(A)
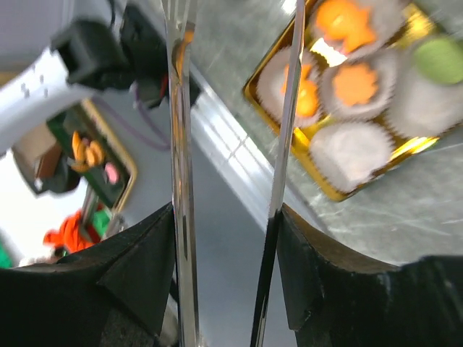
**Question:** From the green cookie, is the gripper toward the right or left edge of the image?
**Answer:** left

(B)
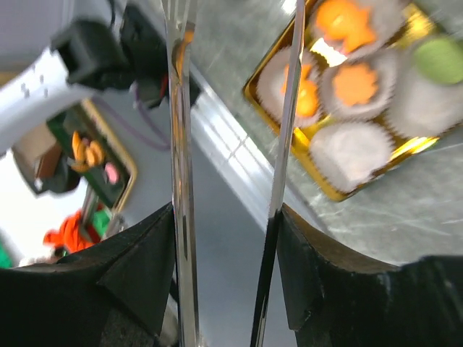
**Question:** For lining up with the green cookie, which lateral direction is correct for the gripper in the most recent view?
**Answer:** right

